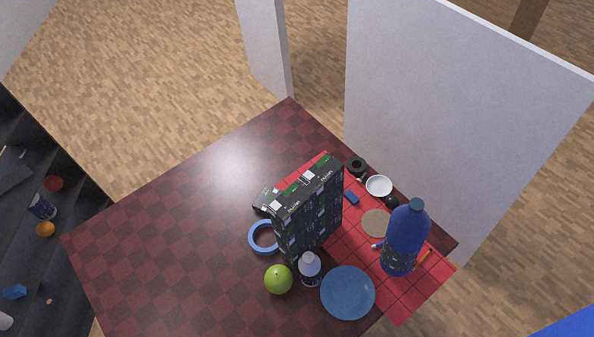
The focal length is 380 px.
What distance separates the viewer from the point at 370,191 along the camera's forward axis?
1.138 meters

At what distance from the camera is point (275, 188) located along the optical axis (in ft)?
3.767

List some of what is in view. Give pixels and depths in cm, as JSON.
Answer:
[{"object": "box", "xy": [309, 210], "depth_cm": 84.5}, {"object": "bowl", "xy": [379, 185], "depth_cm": 115.1}]

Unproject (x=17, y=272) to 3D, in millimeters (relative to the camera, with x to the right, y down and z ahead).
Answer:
(-1011, 377, 1397)

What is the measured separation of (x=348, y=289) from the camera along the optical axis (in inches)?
38.61

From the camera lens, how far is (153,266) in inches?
41.93

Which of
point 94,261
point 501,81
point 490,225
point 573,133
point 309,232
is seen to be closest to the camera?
point 309,232

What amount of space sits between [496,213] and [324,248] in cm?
65.2

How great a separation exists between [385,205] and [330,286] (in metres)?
0.283

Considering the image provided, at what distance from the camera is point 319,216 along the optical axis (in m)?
0.917

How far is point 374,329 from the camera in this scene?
1.559m

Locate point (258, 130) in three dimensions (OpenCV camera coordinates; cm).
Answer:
(-13.3, -13.0, 132.1)

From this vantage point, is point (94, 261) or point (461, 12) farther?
point (94, 261)

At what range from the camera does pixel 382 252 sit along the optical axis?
960mm

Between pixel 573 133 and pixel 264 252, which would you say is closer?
pixel 264 252

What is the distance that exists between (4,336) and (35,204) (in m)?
0.452

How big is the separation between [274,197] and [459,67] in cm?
64.7

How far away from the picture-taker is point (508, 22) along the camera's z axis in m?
1.767
